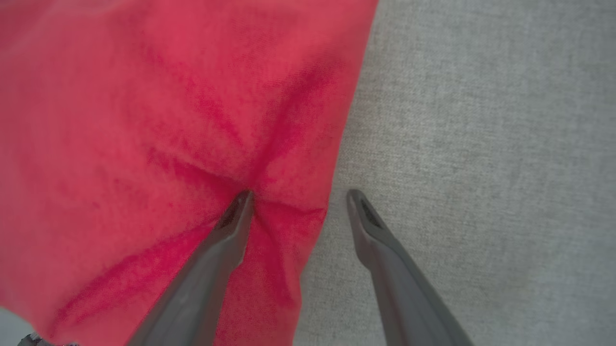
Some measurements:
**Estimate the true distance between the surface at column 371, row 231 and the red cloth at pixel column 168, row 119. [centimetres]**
roughly 10.3 centimetres

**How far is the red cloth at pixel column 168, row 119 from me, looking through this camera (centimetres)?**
The camera is 10.9 centimetres from the red cloth at pixel column 168, row 119.

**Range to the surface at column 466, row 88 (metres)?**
It's about 0.098 metres away.

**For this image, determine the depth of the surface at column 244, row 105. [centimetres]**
About 11.0 centimetres.

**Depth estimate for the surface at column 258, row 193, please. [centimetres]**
It's roughly 11.2 centimetres from the lens.

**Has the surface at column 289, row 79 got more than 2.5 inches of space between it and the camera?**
Yes

